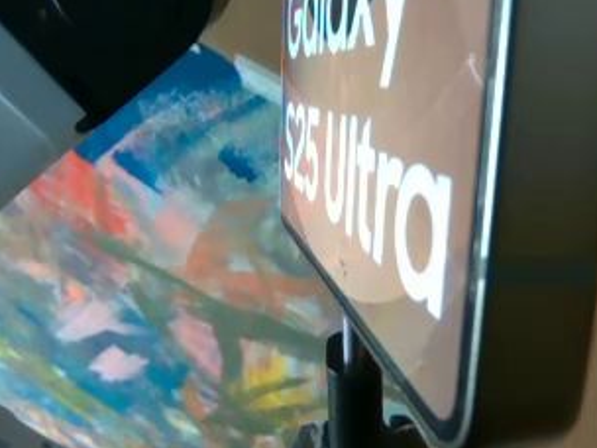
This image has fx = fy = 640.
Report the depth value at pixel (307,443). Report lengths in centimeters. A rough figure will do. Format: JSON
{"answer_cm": 9}
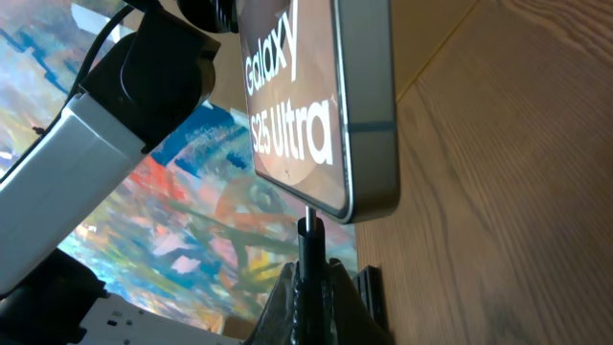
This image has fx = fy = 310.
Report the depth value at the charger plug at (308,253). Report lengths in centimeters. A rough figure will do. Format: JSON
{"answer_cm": 9}
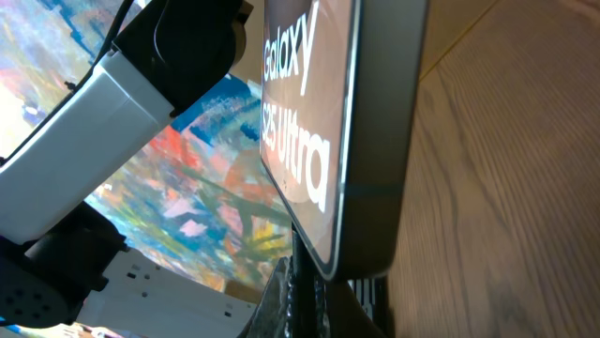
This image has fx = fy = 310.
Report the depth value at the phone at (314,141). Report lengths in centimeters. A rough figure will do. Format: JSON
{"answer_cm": 5}
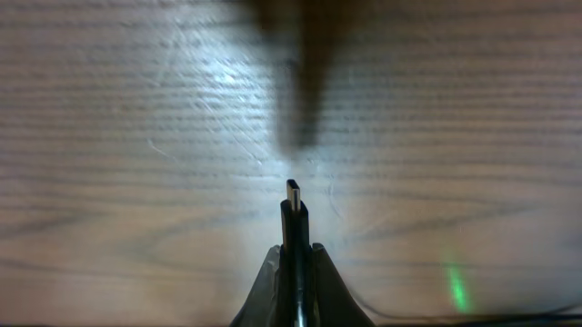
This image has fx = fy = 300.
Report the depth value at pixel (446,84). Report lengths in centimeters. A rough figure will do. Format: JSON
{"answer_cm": 8}
